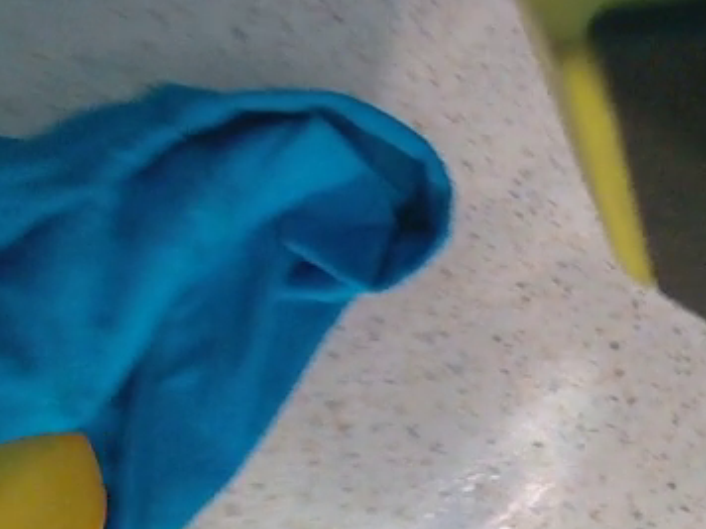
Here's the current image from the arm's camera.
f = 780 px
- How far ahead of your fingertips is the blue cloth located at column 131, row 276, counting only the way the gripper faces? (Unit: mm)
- 103 mm.
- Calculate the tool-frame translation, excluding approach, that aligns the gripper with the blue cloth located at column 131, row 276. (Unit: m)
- Left 0.092 m / down 0.038 m.
